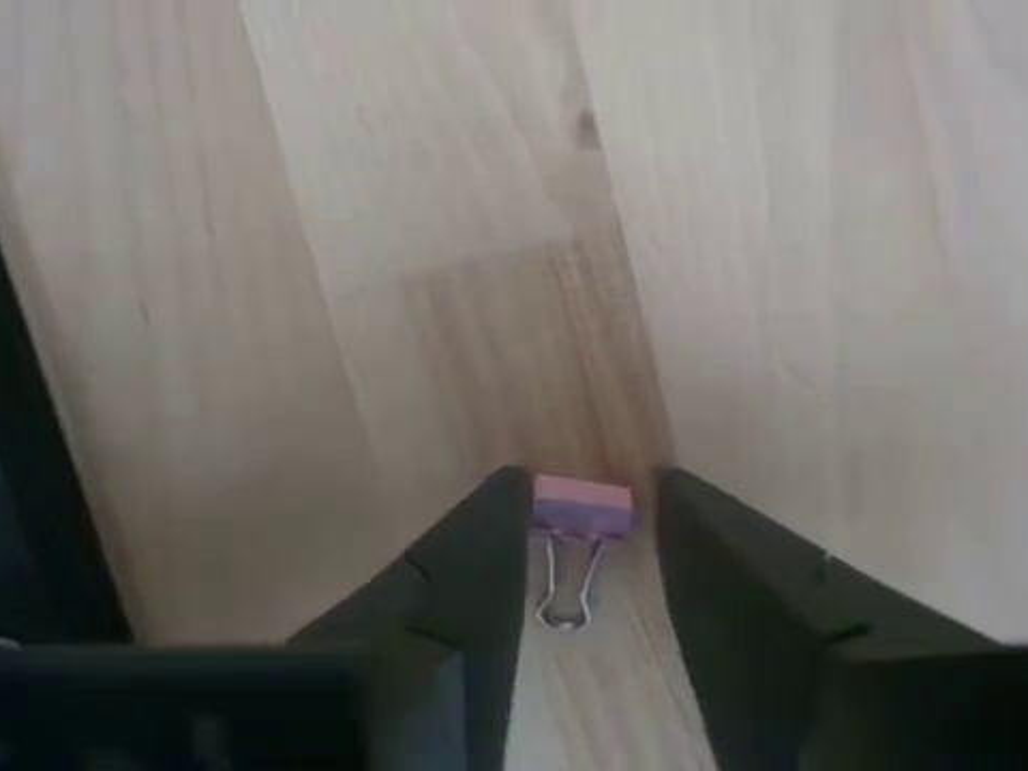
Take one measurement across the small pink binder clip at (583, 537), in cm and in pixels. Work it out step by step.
True size ~ 2.3 cm
Endpoints: (583, 480), (583, 626)
Size in the image = 626 - 480 = 146 px
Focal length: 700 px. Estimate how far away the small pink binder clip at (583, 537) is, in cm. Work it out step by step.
Depth = focal length * true size / size in the image = 700 * 2.3 / 146 = 11.0 cm
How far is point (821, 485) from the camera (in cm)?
10.5
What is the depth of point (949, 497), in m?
0.105
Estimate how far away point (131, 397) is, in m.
0.106
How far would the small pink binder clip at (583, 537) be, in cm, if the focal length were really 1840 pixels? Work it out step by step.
Depth = focal length * true size / size in the image = 1840 * 2.3 / 146 = 29.0 cm
